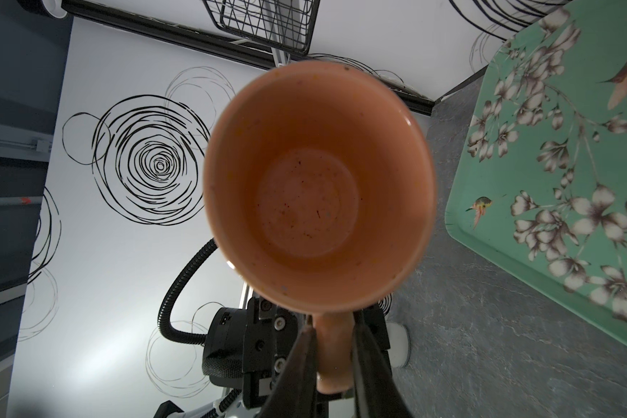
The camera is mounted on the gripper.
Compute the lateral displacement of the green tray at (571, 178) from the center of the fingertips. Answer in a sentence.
For the fingers to line up with the green tray, the hand should shift 25.3 centimeters right.
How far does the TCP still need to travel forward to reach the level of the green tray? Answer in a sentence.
Only counting the approach direction, the green tray is forward of the fingertip plane by 18.2 centimeters.
